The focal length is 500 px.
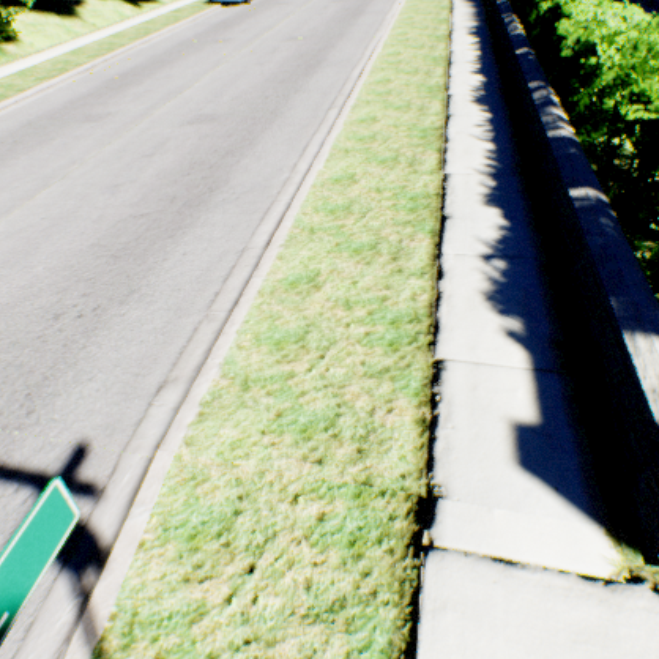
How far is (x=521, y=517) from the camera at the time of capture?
3611mm

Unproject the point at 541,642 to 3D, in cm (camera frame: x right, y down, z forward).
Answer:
(118, 172, 308)

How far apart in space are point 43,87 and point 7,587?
51.5ft

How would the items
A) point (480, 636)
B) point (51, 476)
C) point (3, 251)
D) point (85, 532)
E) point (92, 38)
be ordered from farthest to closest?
point (92, 38)
point (3, 251)
point (51, 476)
point (85, 532)
point (480, 636)

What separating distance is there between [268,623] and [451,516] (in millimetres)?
1357

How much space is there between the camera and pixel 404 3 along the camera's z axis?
19.7 meters

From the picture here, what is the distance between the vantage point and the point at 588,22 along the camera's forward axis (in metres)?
7.67

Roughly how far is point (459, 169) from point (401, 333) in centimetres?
392

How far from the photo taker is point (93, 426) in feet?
14.6

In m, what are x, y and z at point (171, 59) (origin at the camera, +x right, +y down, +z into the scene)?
(-5.04, -8.63, 14.98)

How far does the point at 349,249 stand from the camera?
6.14 meters

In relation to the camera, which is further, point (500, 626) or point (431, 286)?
point (431, 286)

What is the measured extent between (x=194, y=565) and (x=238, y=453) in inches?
33.6

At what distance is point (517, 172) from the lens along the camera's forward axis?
7498mm

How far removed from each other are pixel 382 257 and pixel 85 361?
135 inches

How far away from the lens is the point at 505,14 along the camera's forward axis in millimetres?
13180

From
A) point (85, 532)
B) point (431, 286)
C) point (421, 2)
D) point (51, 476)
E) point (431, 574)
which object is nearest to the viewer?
point (431, 574)

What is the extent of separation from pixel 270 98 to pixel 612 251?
9106 millimetres

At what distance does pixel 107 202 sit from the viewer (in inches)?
301

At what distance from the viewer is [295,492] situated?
3801mm

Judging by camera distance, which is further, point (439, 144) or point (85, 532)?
point (439, 144)

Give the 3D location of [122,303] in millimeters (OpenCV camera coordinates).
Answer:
(-2397, -327, 5725)

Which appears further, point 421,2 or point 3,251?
point 421,2
